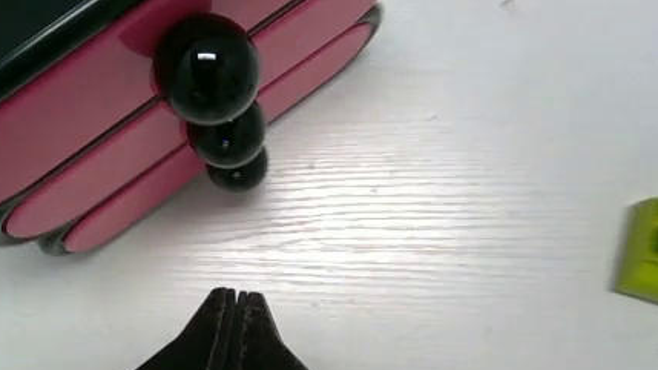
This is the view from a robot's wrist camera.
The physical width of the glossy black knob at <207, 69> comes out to 28 mm.
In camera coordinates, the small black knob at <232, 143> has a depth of 217 mm.
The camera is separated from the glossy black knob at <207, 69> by 163 mm.
